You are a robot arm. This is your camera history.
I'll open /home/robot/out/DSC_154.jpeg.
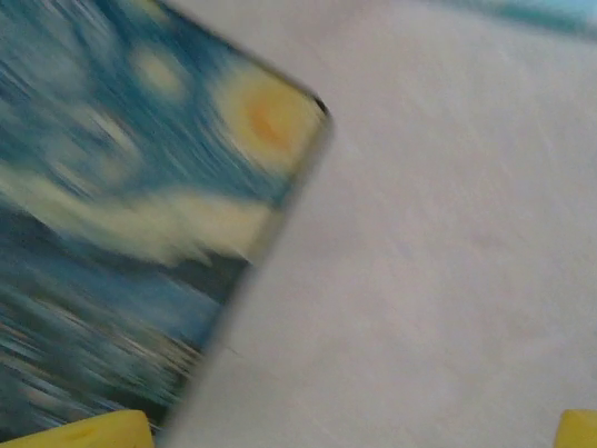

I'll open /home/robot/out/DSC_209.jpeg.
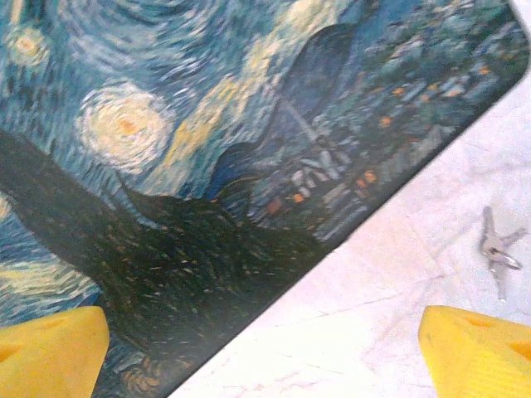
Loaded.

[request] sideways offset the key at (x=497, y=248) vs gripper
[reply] 18.6 centimetres to the right
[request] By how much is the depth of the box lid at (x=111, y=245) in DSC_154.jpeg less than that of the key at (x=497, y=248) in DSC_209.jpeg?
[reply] 8.9 centimetres
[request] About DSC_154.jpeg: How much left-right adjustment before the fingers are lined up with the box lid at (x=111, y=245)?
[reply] 9.1 centimetres to the left
